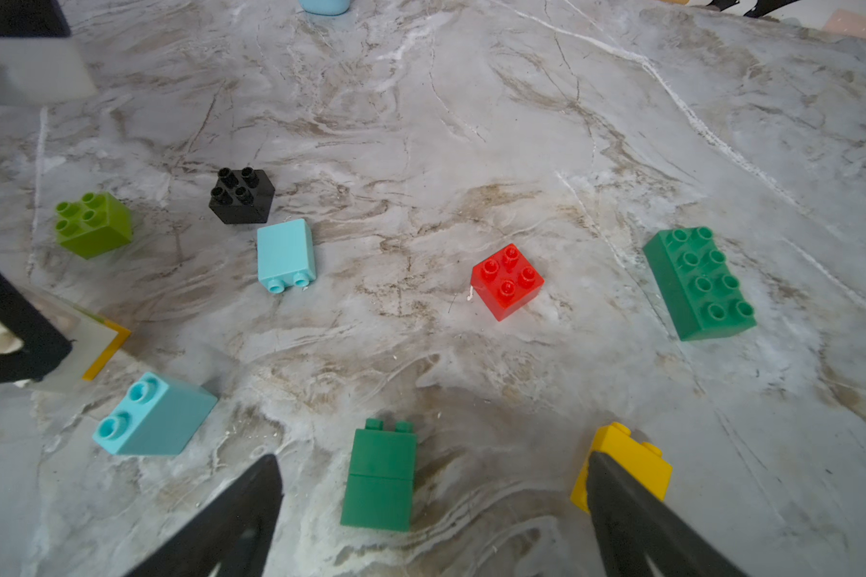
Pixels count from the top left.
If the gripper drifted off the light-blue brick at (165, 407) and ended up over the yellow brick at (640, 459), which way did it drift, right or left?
Right.

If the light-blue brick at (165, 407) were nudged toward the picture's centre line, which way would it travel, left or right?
Right.

